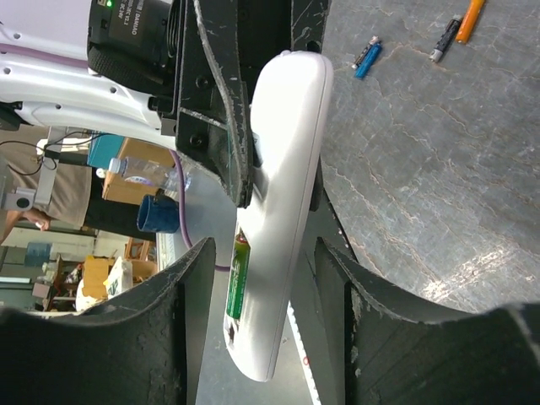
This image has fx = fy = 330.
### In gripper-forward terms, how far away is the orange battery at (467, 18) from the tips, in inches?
9.2 in.

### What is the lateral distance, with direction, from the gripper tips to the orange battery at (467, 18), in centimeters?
Right: 18.7 cm.

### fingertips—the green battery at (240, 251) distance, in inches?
0.5 in.

